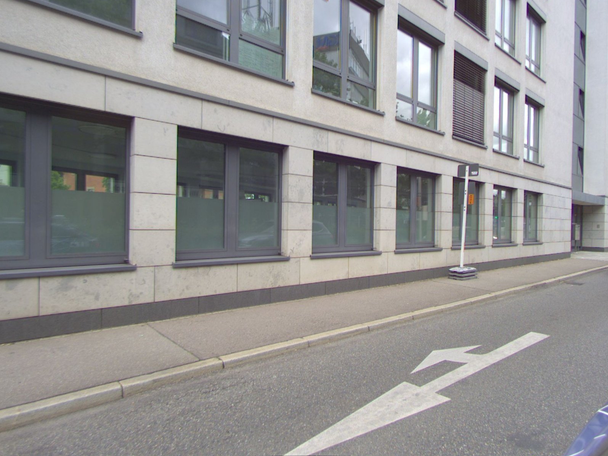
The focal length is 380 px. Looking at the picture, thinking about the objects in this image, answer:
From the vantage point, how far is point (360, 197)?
8.50 meters

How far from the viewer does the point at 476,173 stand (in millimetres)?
10166

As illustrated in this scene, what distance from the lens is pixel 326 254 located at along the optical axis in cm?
755

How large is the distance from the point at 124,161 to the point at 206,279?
2.03 metres

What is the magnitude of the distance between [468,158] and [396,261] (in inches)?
178

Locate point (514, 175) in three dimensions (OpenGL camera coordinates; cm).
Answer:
(762, 183, -1360)

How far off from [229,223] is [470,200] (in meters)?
7.01

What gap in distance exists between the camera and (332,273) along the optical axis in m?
7.71

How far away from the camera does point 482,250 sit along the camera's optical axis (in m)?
12.0

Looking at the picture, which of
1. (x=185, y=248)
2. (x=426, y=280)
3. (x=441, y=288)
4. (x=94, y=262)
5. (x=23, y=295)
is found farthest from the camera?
(x=426, y=280)

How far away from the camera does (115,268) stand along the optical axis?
5.05 metres

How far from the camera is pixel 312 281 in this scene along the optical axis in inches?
289

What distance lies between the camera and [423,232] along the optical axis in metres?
10.3

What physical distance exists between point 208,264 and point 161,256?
2.53ft

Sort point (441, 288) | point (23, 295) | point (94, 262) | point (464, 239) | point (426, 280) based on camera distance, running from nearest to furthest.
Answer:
point (23, 295) < point (94, 262) < point (441, 288) < point (426, 280) < point (464, 239)

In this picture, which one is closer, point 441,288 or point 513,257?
point 441,288

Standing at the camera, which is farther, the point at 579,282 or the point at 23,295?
the point at 579,282

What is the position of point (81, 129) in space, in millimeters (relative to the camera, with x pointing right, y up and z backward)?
(-3856, 1651, -6565)

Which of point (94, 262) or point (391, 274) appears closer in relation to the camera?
point (94, 262)

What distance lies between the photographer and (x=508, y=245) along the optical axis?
1323 centimetres

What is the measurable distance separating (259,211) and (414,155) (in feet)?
15.4

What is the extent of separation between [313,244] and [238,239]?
1.74 meters

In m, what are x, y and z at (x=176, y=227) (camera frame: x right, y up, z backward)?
(-1.88, 0.01, -5.59)
